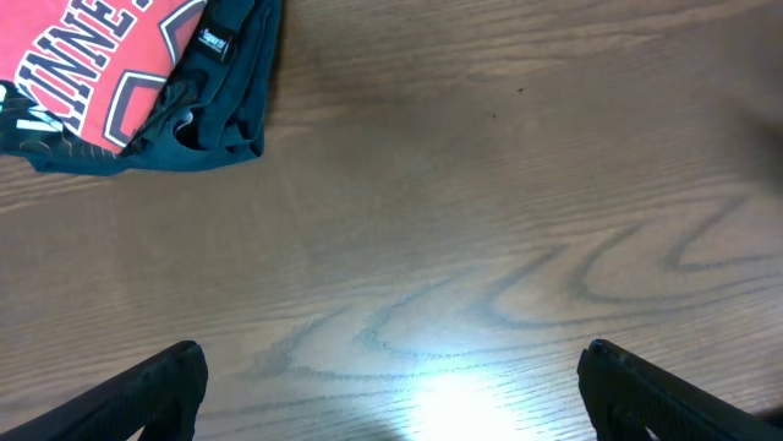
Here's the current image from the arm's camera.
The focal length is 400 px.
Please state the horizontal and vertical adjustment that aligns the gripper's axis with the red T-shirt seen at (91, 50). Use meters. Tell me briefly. Go 0.225 m left and 0.057 m up.
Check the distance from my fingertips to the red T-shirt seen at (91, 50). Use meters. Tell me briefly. About 0.338 m straight-line.
